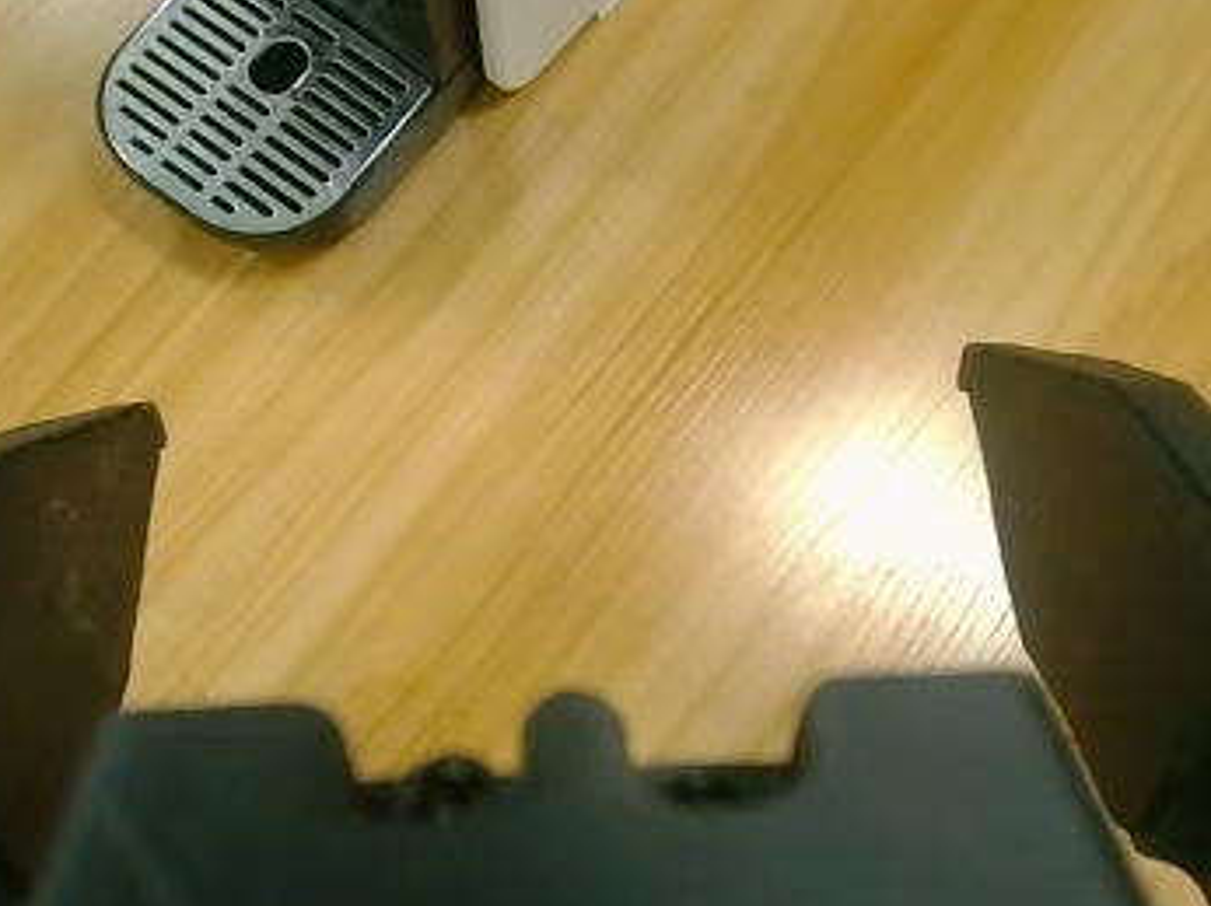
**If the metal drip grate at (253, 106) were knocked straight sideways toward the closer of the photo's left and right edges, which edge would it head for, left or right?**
Left.

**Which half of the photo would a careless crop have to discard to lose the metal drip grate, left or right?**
Left.

